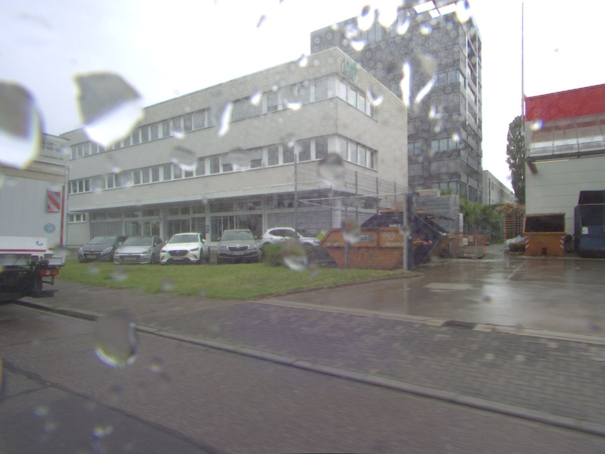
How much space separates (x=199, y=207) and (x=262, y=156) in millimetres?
8392

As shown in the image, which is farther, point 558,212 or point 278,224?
point 278,224

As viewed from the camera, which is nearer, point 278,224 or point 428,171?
point 278,224

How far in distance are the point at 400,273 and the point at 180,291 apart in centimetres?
625

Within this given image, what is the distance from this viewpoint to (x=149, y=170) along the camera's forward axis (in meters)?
36.1

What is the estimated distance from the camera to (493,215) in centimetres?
4761

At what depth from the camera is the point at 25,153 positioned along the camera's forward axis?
8.16m

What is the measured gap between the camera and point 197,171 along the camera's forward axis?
31168mm

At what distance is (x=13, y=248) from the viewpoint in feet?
25.6

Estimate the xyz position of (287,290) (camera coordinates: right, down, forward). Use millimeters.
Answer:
(-347, 1475, 8994)

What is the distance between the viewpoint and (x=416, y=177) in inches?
2381

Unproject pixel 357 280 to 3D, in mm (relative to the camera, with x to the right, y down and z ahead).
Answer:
(1506, 1411, 9998)

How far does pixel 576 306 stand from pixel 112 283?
1212 centimetres

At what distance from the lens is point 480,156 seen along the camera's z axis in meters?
70.2

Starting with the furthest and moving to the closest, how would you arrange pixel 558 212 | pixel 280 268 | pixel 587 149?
pixel 558 212
pixel 587 149
pixel 280 268

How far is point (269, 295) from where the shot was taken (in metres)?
8.74

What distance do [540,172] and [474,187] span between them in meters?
47.5

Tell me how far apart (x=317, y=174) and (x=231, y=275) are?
515 inches

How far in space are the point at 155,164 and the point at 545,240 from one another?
100ft

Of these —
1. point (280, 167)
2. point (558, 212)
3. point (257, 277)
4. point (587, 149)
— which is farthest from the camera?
point (280, 167)

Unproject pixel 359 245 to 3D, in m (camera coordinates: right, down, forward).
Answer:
(2.08, 0.64, 13.34)

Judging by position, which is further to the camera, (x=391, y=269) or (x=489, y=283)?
(x=391, y=269)

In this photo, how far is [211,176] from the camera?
29697mm
